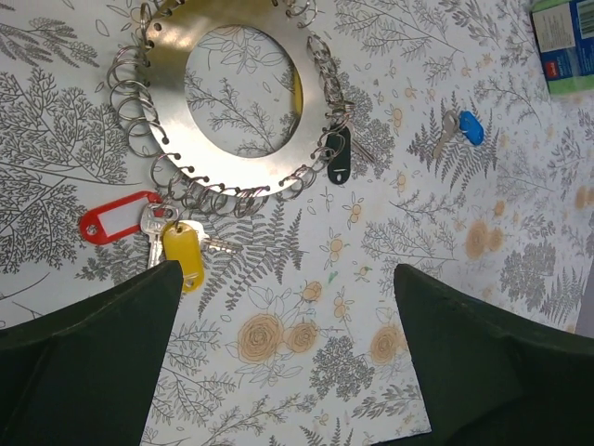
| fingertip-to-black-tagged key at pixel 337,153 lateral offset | right: 3.9 cm |
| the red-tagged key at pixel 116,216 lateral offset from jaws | left: 10.3 cm |
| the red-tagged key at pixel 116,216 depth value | 21.7 cm |
